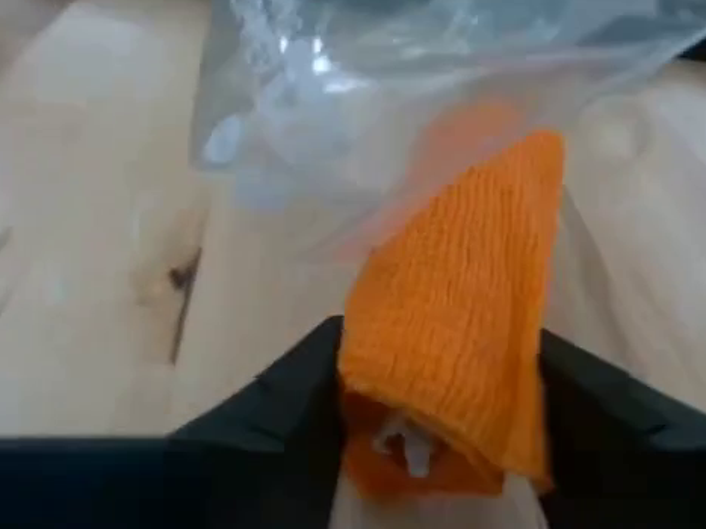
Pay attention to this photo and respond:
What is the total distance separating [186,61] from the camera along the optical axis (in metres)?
0.219

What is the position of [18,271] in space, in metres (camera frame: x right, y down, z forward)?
(-0.088, 0.002, 0.135)

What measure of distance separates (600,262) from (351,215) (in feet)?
0.286

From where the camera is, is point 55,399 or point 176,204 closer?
point 55,399

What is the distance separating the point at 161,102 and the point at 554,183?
0.155 metres

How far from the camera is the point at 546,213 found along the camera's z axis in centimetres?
10.5

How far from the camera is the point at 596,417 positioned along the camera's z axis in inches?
2.62

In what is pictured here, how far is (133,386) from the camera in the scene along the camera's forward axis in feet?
0.382

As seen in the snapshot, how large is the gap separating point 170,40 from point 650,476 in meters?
0.248

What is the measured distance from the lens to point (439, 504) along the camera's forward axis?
4.16 inches

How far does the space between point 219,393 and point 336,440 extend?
4.2 cm

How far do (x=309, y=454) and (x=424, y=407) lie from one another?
0.059ft

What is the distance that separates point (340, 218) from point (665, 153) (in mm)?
166

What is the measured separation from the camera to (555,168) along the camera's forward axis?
115 millimetres

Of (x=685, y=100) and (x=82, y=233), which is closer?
(x=82, y=233)

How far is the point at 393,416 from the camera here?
0.081m

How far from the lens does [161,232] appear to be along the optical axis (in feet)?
0.492

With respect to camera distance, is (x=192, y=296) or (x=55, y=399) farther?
(x=192, y=296)

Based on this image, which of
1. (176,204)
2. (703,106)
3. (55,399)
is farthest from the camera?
(703,106)

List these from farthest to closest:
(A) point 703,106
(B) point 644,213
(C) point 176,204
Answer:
1. (A) point 703,106
2. (B) point 644,213
3. (C) point 176,204

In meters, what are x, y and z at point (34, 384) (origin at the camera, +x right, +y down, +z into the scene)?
(-0.072, 0.027, 0.114)

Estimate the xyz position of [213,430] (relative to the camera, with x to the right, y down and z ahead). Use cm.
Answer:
(-1.7, 2.0, 6.1)

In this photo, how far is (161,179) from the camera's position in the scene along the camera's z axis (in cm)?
16.6
